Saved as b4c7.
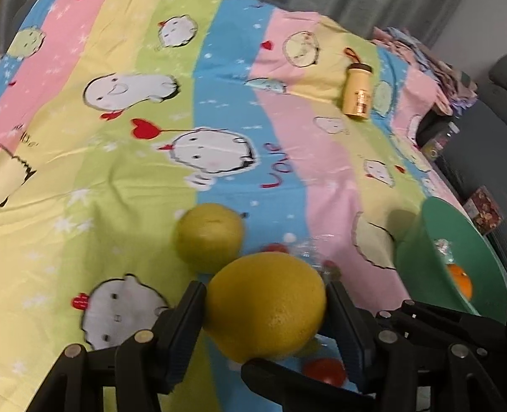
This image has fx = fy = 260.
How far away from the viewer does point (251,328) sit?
Around 3.5 in
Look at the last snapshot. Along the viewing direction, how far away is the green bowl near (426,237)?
Around 8.5 in
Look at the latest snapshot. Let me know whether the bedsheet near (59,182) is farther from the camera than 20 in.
No
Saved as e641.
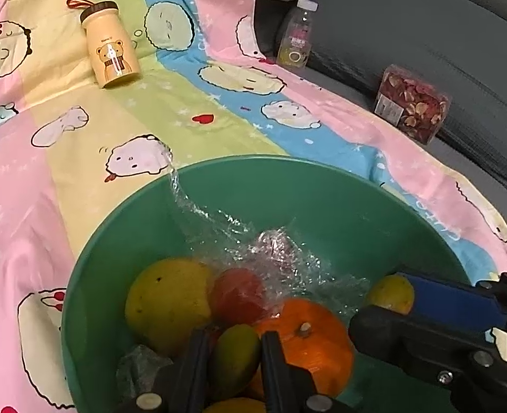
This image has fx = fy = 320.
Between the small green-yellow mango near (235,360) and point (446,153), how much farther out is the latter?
Around 16.2 in
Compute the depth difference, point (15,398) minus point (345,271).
Around -3.7 in
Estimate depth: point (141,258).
Around 6.9 in
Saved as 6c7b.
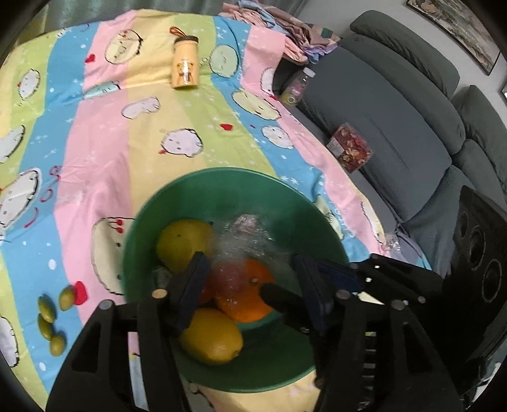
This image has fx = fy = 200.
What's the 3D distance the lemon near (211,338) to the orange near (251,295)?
Around 2.1 in
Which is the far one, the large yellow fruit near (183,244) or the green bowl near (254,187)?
The green bowl
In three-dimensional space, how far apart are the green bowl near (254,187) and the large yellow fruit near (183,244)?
Around 3.9 in
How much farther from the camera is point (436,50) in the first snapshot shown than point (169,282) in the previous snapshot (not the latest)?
33.4 in
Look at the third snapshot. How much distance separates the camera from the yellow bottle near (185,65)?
Around 13.6 in
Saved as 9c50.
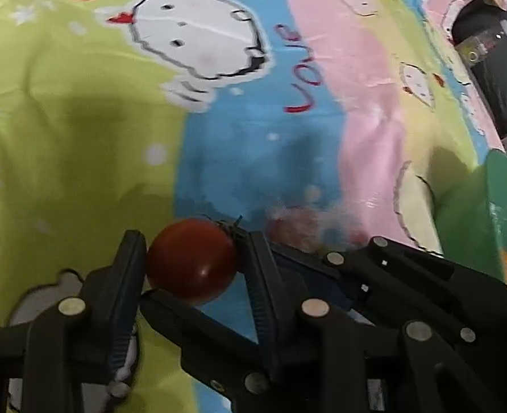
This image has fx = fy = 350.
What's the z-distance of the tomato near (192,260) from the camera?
Around 4.6 in
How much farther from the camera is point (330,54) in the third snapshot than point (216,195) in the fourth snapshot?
13.8 in
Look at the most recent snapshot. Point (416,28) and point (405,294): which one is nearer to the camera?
Point (405,294)
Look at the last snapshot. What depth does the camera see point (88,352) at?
Around 2.7 in
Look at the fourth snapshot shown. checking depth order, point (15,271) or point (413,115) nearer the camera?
Point (15,271)
